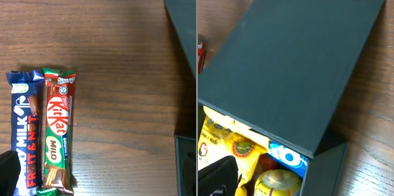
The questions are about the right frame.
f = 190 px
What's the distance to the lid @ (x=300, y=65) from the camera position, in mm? The depth of the lid @ (x=300, y=65) is 203 mm.
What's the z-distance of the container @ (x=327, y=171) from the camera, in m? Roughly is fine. Measured from the camera, the container @ (x=327, y=171) is 0.19 m away.
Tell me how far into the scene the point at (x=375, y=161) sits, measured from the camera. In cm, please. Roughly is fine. The z-distance from the camera to the point at (x=375, y=161) is 20 cm.
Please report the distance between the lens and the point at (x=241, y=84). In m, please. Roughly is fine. In this image, the depth of the point at (x=241, y=84) is roughly 0.23 m.
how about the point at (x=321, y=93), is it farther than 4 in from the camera Yes
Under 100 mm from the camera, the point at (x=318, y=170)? No
